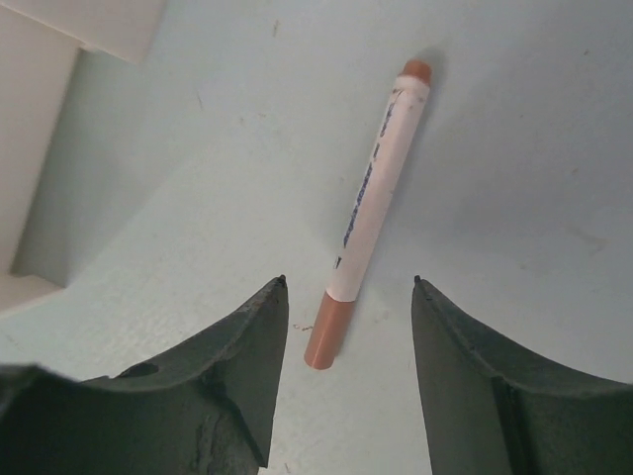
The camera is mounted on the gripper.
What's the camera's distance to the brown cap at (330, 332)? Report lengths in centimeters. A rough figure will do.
17 cm
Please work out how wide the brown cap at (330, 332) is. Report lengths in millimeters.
13 mm
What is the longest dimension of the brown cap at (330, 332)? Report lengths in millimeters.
29 mm
